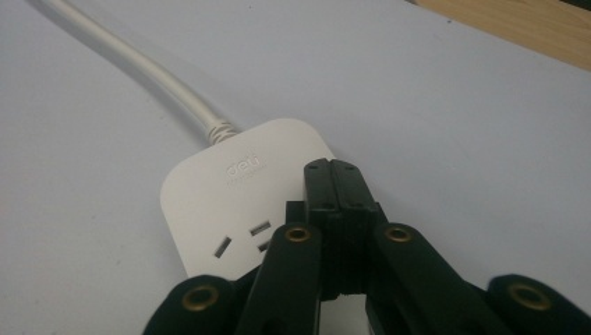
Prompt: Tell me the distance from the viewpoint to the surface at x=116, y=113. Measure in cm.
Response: 16.2cm.

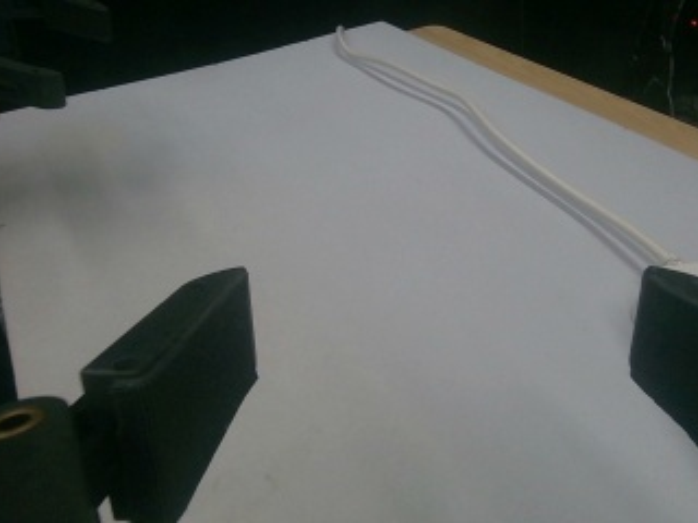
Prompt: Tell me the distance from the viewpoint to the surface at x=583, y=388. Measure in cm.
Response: 23.5cm.

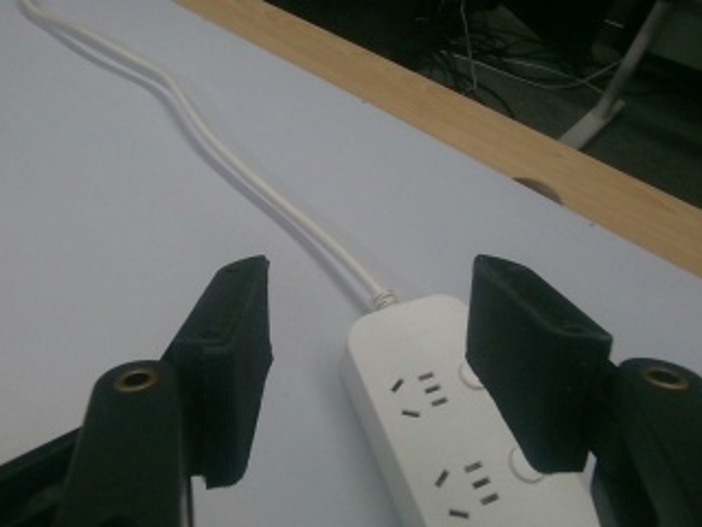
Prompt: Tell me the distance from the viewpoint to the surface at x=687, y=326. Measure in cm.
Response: 29.1cm.

